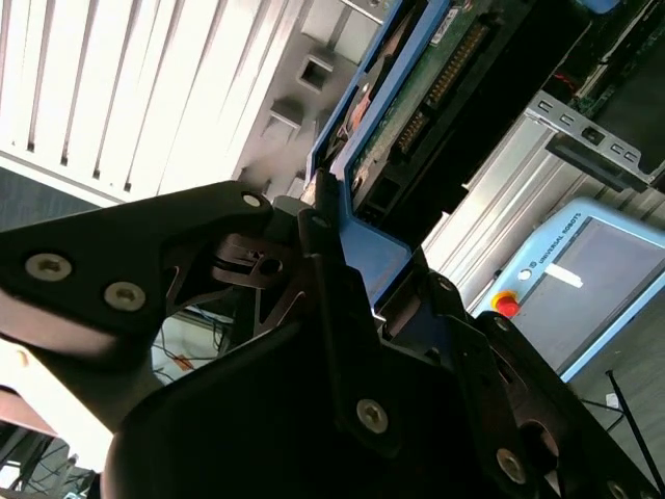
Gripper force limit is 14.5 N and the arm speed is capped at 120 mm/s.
How far is it from the spot at (540, 440) over to the spot at (431, 78) in centimeters? Round it. Number only. 10
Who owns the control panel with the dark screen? The photo can't tell us who owns the control panel.
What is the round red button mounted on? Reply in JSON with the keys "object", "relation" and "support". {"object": "red button", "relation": "on", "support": "light blue control panel"}
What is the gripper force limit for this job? The gripper force limit is 14.5 N.
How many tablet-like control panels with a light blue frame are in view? There is one control panel with a light blue frame.
